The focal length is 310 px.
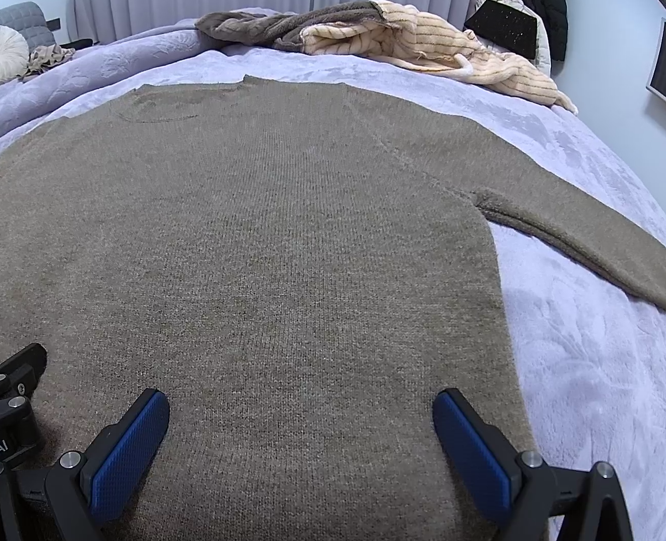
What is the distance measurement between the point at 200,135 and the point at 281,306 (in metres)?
0.17

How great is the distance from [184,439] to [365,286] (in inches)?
3.43

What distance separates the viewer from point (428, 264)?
0.14m

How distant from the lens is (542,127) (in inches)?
14.00

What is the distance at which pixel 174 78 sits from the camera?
12.18 inches

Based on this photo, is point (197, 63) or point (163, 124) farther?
point (197, 63)

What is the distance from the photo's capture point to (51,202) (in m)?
0.15

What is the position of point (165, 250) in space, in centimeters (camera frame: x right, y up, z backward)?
(-7.6, 1.1, -13.0)

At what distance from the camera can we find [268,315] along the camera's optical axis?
0.366ft

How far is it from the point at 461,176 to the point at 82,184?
26.6 centimetres

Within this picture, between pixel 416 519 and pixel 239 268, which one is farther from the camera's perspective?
pixel 239 268

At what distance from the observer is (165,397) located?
8.6 cm

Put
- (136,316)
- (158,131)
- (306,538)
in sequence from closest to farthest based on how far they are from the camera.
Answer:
(306,538)
(136,316)
(158,131)

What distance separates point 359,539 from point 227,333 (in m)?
0.08

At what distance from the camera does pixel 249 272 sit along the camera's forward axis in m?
0.12

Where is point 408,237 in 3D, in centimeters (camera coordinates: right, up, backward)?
(3.6, 1.6, -14.5)

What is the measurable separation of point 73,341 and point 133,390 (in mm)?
42

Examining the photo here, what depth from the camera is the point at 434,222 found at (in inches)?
6.06

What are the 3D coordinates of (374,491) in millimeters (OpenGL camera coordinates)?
(14, -65, -76)

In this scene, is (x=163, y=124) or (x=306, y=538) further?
(x=163, y=124)

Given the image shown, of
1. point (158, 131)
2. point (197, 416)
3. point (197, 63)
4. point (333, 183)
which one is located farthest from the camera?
point (197, 63)

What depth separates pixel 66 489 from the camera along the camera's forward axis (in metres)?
0.04

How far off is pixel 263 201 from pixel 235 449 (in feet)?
0.39
